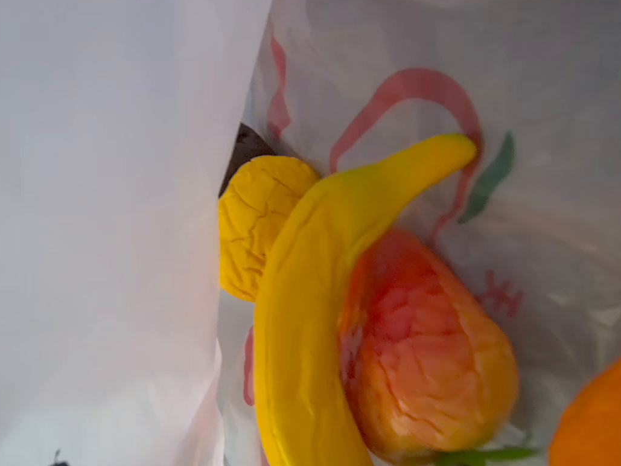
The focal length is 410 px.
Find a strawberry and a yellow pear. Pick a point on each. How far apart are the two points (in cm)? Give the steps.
Strawberry: pixel (431, 346), depth ≈ 11.0 cm
Yellow pear: pixel (255, 221), depth ≈ 16.7 cm
Offset across the image ≈ 6.0 cm
Depth offset = 16.7 - 11.0 = 5.7 cm
Distance = √(offset across the image² + depth offset²) = √(6.0² + 5.7²) = 8.3 cm
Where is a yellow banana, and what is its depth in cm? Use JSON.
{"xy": [312, 346], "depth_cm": 11.2}
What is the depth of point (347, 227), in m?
0.12
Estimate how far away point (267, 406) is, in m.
0.11
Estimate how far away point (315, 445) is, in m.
0.11
